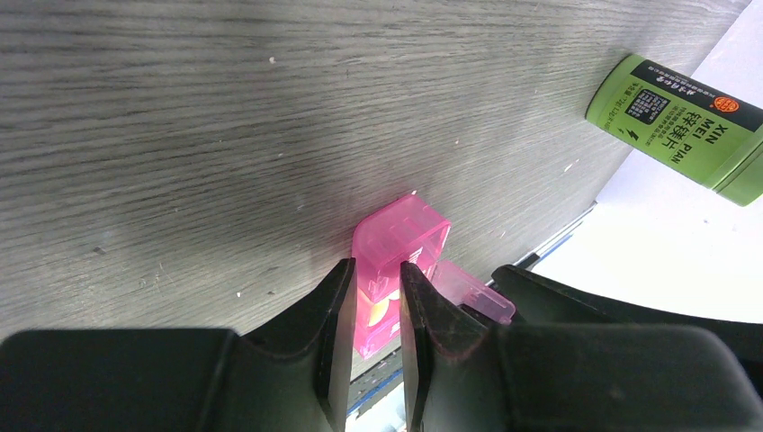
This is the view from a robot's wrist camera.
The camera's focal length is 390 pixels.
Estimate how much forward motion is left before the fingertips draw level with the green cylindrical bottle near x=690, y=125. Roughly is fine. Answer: 97 millimeters.
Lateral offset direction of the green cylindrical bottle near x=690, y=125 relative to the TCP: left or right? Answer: Right.
